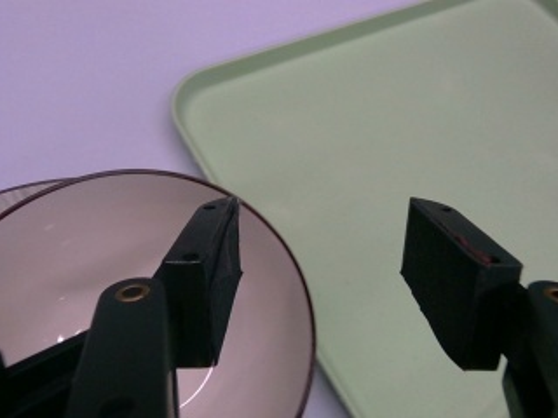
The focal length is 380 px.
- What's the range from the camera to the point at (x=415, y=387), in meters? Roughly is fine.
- 0.19 m
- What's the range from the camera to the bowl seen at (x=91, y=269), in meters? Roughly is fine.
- 0.16 m
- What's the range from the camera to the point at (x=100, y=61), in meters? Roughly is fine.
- 0.24 m
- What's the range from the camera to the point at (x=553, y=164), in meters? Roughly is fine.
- 0.27 m
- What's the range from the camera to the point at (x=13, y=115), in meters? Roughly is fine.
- 0.22 m
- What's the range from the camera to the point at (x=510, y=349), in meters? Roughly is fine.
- 0.07 m
